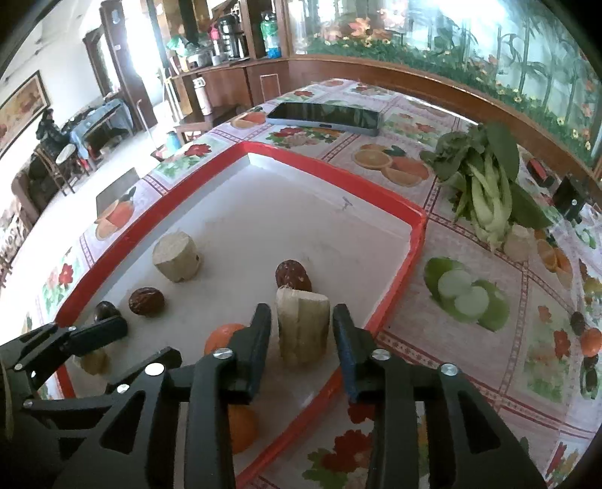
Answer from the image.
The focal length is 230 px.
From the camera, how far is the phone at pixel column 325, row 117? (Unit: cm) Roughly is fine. About 29 cm.
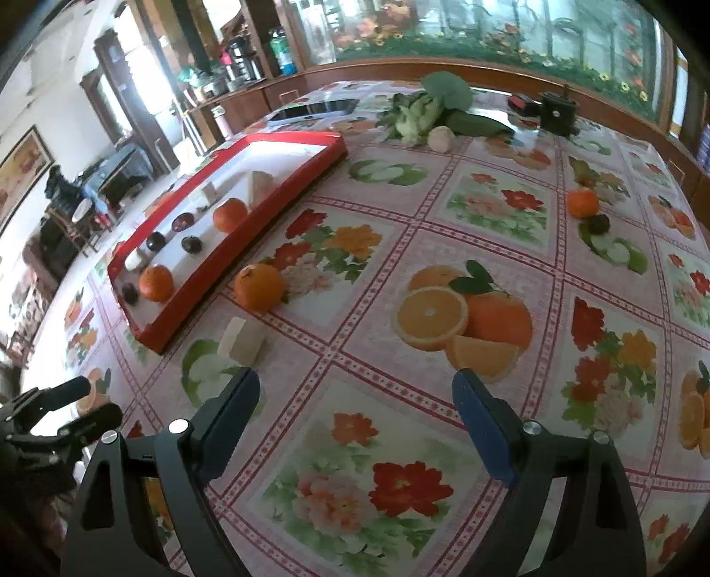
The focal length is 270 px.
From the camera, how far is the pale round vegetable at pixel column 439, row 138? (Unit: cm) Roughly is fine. About 25 cm.
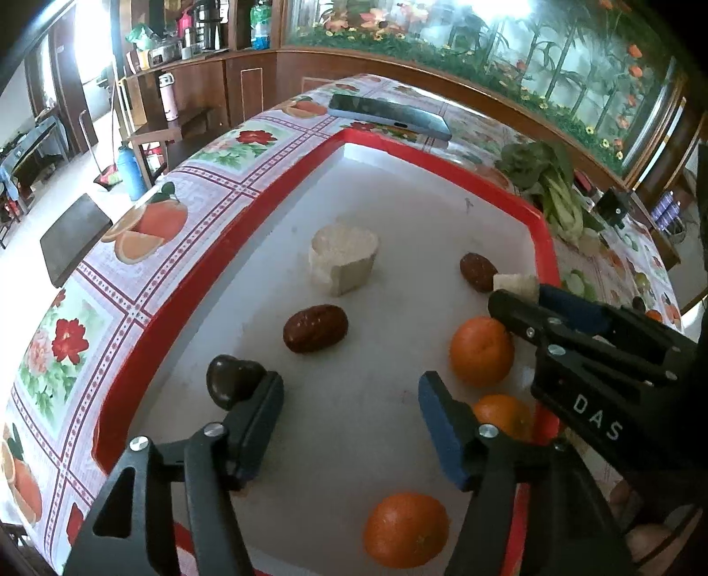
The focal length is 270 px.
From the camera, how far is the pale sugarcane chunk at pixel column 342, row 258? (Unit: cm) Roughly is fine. About 13 cm.
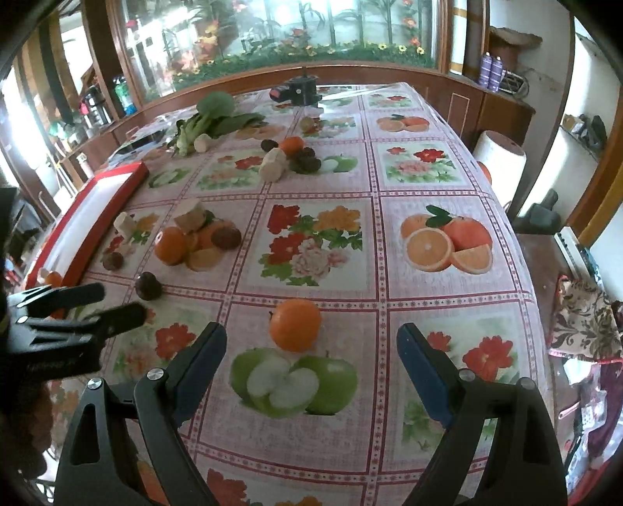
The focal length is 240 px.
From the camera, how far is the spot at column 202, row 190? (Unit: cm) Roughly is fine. About 27 cm.
